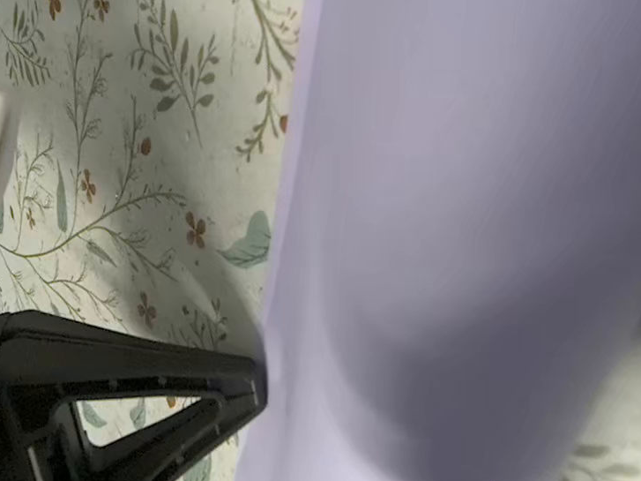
- How much larger is the depth of the spot at x=154, y=312 than that of the spot at x=179, y=176?
- 3.2cm
- How far does the spot at x=179, y=176 sit from the spot at x=301, y=297?
- 6.4cm
- how far behind the spot at x=316, y=391, depth-wise, is the spot at x=157, y=169?
- 4.2cm
- The spot at x=301, y=297 is less than 8cm from camera, true?
- no
- the depth at the spot at x=141, y=281?
- 23.4cm
- depth of the spot at x=198, y=336
- 20.9cm
- how far away is the spot at x=198, y=336 from the spot at x=316, y=391
- 6.1cm
